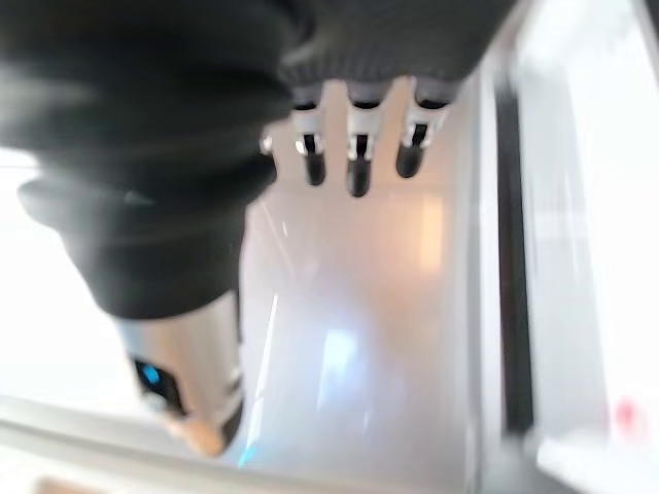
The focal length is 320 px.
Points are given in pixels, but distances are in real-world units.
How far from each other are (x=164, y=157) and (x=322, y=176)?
148mm

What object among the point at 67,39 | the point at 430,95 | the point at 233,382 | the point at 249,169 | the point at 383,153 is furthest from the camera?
the point at 383,153

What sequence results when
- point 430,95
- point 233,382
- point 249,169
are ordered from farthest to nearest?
point 430,95
point 233,382
point 249,169

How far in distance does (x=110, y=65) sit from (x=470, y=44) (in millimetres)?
64

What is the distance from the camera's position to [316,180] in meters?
0.197

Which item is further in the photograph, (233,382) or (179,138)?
(233,382)

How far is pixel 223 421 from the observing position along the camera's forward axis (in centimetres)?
9.1

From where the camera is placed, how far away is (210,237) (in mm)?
66

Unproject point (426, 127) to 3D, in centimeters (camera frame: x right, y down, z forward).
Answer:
(5.3, -6.4, 15.4)

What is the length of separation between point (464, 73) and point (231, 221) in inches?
2.36

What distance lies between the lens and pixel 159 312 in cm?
6.9

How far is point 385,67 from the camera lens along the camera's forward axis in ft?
0.219

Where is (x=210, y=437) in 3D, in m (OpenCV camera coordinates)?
(-0.029, 0.049, 0.091)

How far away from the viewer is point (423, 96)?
5.18 inches

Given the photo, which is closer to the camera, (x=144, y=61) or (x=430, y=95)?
(x=144, y=61)

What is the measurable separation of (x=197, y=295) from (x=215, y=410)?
0.036 m

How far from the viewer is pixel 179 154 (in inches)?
2.21

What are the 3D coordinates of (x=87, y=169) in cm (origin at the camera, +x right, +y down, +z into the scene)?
(-3.8, -1.6, 5.4)

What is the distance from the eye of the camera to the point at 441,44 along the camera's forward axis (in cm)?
6.3

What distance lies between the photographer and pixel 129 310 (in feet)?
0.226

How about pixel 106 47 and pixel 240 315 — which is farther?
pixel 240 315

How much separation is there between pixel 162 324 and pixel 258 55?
2.19 inches
